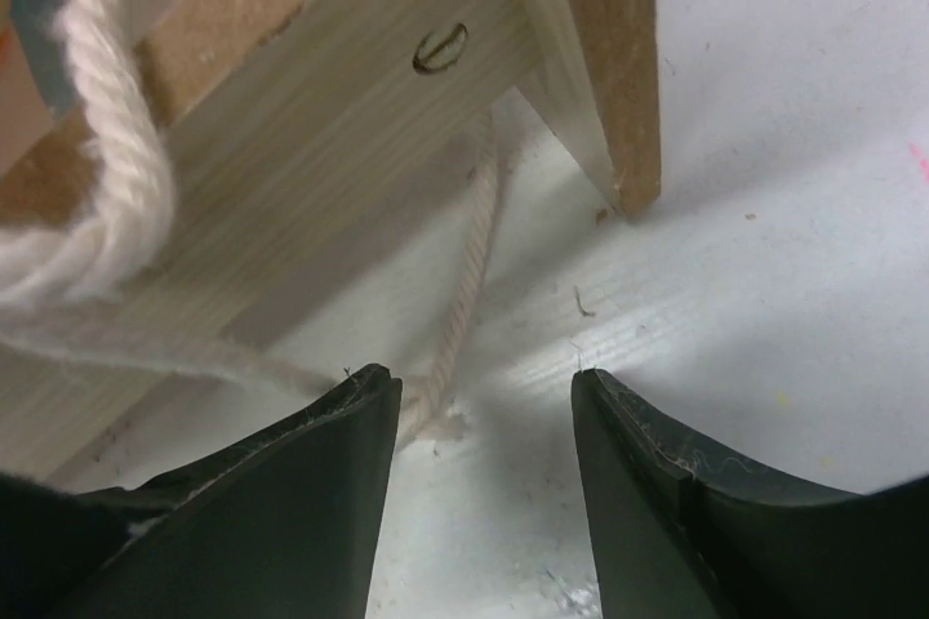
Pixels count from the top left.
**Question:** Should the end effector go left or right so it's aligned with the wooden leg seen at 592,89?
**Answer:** Right.

